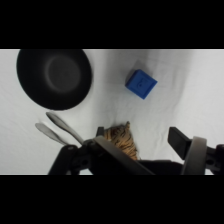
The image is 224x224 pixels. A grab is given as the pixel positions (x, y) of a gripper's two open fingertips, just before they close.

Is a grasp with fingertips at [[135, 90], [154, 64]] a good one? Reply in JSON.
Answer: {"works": false, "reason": "finger_hits_object"}

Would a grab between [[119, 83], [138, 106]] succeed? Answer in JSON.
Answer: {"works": false, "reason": "slips"}

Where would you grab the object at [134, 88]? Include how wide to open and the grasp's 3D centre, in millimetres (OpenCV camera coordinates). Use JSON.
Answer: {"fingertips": [[127, 75], [150, 92]], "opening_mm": 81, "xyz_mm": [74, -81, 334]}

